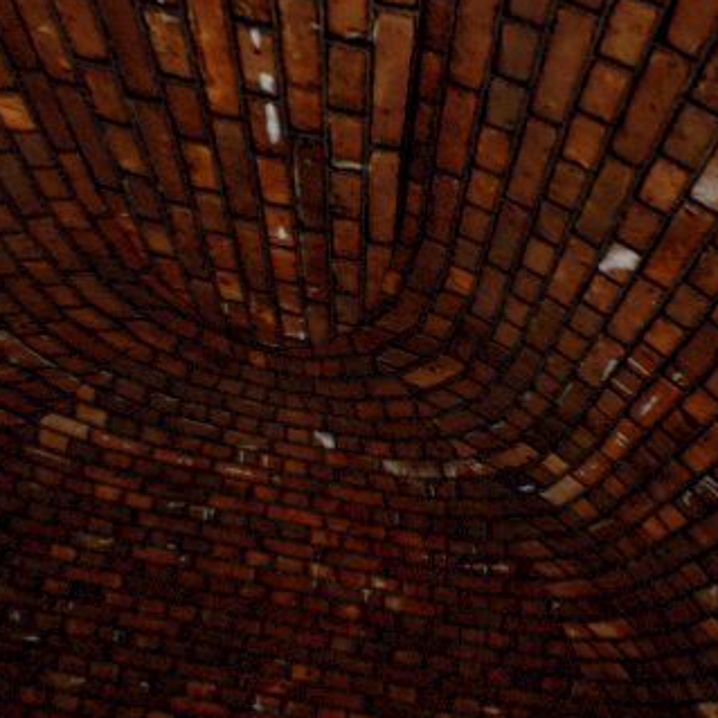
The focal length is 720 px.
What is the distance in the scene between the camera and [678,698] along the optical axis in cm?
275

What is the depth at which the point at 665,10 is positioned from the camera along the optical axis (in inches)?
46.8

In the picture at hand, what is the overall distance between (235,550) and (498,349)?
6.05 feet

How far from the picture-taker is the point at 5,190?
2165 millimetres

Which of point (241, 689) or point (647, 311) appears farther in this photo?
point (241, 689)

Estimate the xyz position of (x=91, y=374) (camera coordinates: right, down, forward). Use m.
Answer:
(-1.07, 0.07, 3.01)

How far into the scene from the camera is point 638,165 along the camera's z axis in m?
1.45

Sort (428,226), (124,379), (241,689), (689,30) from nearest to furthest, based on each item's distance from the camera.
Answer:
(689,30), (428,226), (124,379), (241,689)

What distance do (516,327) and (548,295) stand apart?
0.22 m

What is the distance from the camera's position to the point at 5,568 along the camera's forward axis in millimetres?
3633

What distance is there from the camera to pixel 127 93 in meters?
1.66

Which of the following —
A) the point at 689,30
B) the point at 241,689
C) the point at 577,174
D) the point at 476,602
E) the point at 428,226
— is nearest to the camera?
the point at 689,30

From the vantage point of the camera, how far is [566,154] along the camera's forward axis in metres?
1.54

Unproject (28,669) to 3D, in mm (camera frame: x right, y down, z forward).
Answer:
(-1617, 1541, 3680)

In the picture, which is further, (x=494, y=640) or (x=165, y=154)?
(x=494, y=640)

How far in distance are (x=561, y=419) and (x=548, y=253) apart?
76cm

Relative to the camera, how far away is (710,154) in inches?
52.0

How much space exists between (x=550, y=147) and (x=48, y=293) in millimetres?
1836

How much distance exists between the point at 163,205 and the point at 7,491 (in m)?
2.08

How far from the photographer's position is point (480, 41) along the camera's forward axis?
1.43m

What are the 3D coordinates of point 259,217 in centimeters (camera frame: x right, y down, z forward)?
(-25, -37, 194)

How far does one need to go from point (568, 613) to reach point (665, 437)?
57.1 inches

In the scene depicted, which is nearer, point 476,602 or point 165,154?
point 165,154
